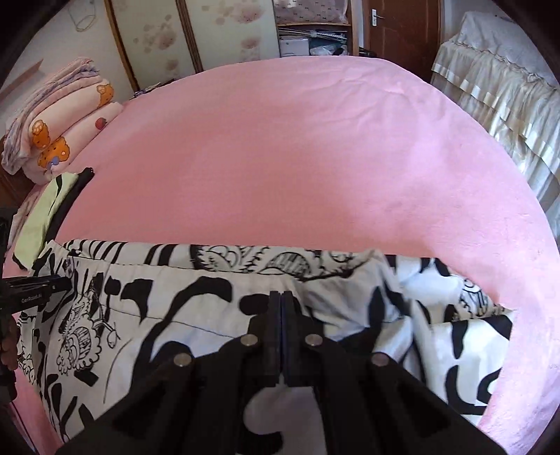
How far back from the spot at (276, 316) is the spot at (303, 128) along the optical axis? Use a full sentence.
Answer:
Subtracting the depth of the spot at (276, 316) from that of the spot at (303, 128) gives 202mm.
Depth estimate for the spot at (384, 141), please. Use a full sentence.
Answer:
From the viewpoint of this photo, the spot at (384, 141) is 257mm away.
Given 400mm, is the spot at (166, 254) nearer the camera than that?
Answer:
Yes
I'm wondering how far the spot at (417, 178) is from the spot at (276, 316). Use a full sentence.
Answer:
distance from the spot at (276, 316) to the spot at (417, 178) is roughly 229mm
